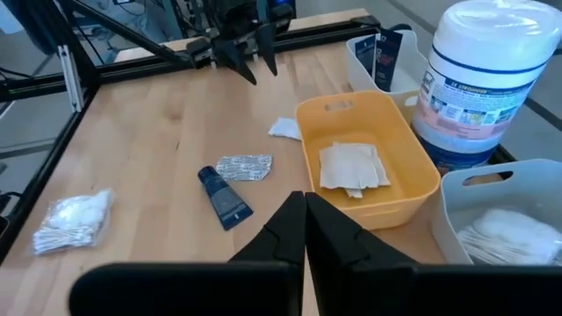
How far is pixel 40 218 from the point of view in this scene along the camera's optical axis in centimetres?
44.3

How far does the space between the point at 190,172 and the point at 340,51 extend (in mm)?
465

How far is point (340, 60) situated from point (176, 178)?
451 mm

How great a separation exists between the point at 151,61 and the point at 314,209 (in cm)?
77.8

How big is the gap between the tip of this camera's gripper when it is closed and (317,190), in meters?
0.309

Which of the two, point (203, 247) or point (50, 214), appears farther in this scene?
point (50, 214)

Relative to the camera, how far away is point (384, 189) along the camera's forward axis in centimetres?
39.8

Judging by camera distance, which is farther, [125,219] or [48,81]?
[48,81]

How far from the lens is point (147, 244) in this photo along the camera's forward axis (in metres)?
0.388

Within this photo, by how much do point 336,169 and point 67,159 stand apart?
49.8 cm

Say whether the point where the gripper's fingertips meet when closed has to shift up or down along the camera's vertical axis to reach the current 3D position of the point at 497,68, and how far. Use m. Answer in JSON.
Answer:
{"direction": "up", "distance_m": 0.101}

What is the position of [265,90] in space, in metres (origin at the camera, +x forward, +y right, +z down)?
(0.614, -0.031, -0.140)

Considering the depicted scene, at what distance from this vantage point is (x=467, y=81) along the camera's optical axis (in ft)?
0.937

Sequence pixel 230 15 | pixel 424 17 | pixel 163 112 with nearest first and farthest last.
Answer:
pixel 230 15 → pixel 163 112 → pixel 424 17

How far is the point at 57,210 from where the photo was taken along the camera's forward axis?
420mm

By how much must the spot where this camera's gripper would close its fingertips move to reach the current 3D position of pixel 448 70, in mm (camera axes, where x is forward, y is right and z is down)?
(186, 165, -108)

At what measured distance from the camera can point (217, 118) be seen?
564 mm

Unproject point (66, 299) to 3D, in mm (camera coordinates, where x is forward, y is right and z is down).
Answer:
(347, -262, 176)

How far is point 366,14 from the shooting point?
797mm

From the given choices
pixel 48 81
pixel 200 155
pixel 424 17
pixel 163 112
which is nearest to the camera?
pixel 200 155

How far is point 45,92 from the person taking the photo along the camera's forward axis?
71.2 cm

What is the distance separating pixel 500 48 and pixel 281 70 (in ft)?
1.521

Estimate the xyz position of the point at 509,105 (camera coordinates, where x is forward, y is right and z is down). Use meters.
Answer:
(0.293, 0.238, -0.052)

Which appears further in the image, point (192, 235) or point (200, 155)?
point (200, 155)

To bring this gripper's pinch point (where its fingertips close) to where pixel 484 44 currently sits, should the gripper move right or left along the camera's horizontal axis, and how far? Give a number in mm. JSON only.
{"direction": "right", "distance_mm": 178}

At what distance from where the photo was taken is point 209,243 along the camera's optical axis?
37.8 cm

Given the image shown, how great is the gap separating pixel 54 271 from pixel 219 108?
1.224ft
